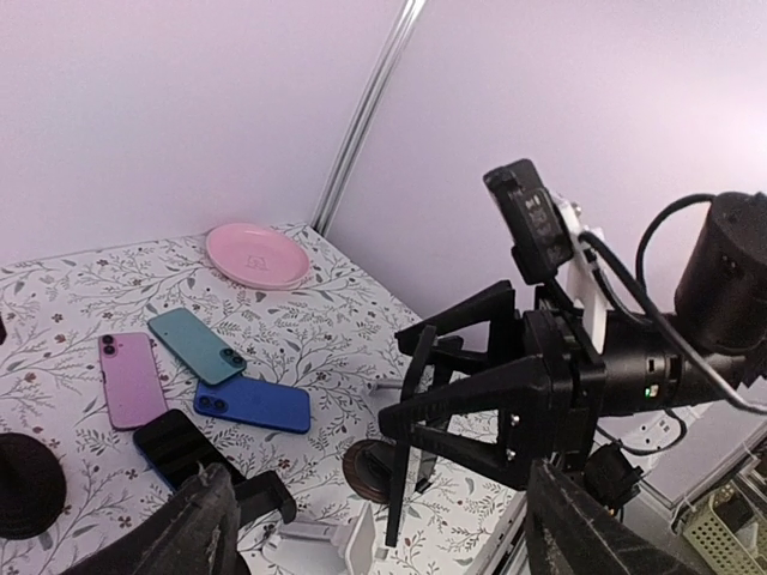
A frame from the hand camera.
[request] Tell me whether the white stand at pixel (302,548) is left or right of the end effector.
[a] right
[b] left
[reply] b
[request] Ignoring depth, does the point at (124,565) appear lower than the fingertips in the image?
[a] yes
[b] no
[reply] a
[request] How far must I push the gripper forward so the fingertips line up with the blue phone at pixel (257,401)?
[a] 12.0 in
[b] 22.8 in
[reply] a
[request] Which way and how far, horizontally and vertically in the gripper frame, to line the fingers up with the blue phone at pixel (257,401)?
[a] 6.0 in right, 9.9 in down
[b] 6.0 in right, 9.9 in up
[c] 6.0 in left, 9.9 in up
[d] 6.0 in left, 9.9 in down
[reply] d
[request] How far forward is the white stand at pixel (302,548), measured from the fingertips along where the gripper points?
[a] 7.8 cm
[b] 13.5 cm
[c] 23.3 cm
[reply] b
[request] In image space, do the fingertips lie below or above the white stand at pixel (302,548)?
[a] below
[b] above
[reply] b
